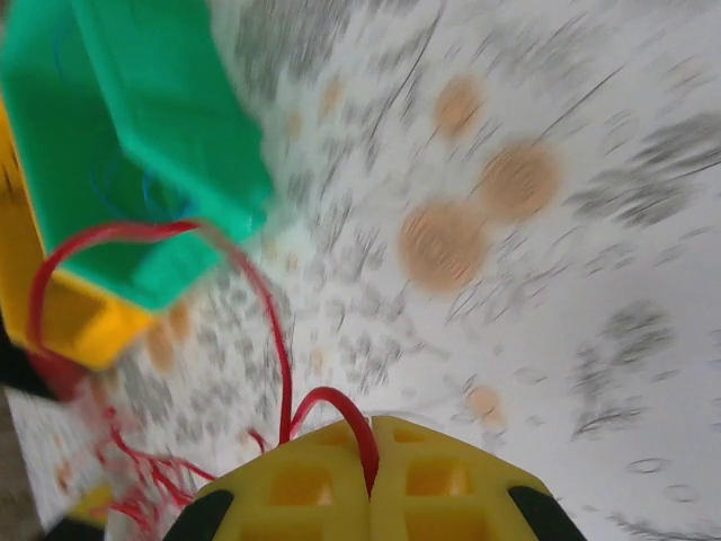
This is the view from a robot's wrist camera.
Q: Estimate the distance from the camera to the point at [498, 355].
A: It's roughly 17.3 centimeters from the lens.
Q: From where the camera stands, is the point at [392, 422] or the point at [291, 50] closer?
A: Pretty sure it's the point at [392, 422].
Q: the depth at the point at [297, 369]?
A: 24.7 centimeters from the camera.
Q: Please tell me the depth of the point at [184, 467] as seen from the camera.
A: Its depth is about 34.1 centimeters.
